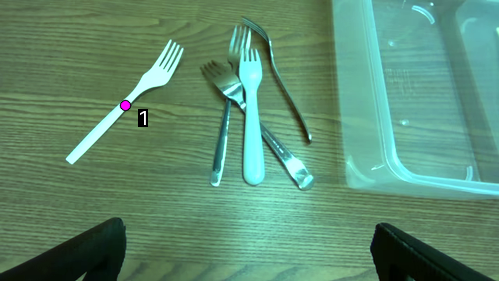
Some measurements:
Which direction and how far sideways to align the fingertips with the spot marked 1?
Left: 13.7 cm

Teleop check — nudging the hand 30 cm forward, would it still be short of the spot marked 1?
No

